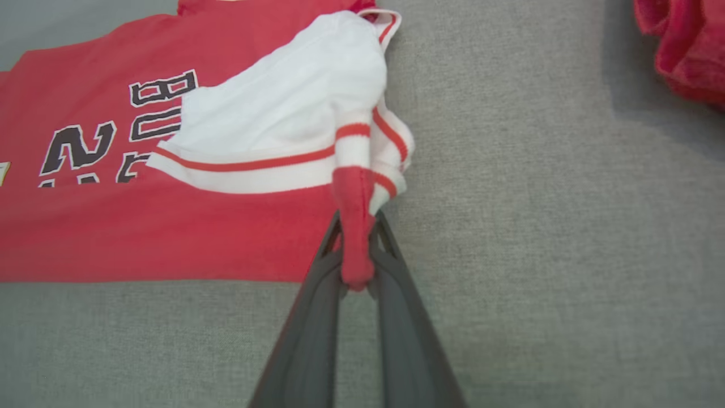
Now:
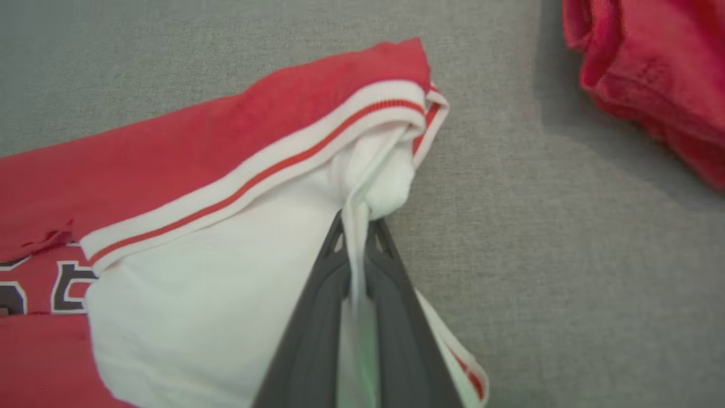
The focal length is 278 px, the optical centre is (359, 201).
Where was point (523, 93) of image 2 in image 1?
[592, 80]
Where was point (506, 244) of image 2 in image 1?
[581, 229]
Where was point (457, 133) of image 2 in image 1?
[526, 122]
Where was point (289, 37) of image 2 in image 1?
hidden
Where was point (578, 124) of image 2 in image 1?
[651, 108]
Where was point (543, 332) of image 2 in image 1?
[620, 315]
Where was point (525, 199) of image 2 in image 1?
[599, 185]
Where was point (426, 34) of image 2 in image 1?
[488, 26]
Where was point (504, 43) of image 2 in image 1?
[570, 30]
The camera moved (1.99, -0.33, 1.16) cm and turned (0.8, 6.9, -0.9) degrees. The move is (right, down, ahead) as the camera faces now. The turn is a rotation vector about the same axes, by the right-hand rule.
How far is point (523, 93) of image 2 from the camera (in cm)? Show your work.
Match in image 1: (592, 80)
Lens distortion: too large to triangulate
Estimated depth ≈ 14.7 cm
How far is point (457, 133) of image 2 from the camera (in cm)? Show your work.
Match in image 1: (526, 122)
Lens distortion: small
Corrected for the turn = (526, 122) rotated by (-0.8, -6.9, 0.9) degrees = (484, 133)
Disparity in x = 484 - 457 = 27 px
Pixels from centre = 484 - 359 = 125 px
Depth = (focal length * move right - pixels from centre * move ahead) / disparity = (278 * 1.99 - 125 * 1.16) / 27 = (553.22 - 145) / 27 = 408.22 / 27 = 15.1 cm
